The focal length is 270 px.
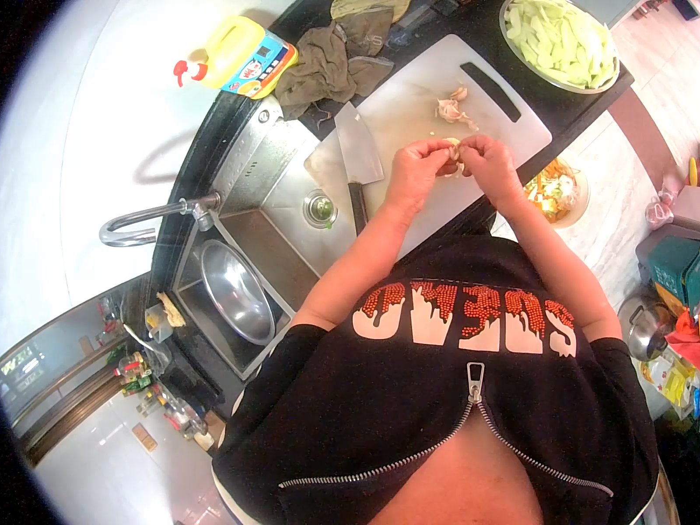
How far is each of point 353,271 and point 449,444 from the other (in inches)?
9.35

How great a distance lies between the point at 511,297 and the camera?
0.213 metres

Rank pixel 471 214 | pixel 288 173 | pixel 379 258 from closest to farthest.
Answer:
pixel 379 258, pixel 471 214, pixel 288 173

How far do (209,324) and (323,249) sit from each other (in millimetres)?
567

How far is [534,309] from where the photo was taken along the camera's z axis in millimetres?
197

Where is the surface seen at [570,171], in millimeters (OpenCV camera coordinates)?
(810, -355, 718)

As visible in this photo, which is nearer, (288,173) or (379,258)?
(379,258)

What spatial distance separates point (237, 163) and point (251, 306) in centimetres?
49.3

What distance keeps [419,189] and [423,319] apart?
18.1 cm

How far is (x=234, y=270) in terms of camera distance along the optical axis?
93.7cm

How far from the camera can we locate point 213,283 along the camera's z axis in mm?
900

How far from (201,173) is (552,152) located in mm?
825

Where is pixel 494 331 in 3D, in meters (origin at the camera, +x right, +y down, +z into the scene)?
(0.118, 0.058, 0.194)

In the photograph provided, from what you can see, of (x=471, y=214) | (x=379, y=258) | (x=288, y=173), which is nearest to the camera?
(x=379, y=258)

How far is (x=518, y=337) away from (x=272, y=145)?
2.160 feet

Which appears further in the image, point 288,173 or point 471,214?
point 288,173

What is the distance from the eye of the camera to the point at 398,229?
1.131 feet

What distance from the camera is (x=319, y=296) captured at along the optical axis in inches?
13.92

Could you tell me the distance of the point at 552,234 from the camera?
26.6 centimetres

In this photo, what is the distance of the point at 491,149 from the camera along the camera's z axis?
0.299 metres

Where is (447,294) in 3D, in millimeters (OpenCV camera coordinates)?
(88, 29, 233)

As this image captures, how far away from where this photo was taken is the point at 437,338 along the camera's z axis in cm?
20.4
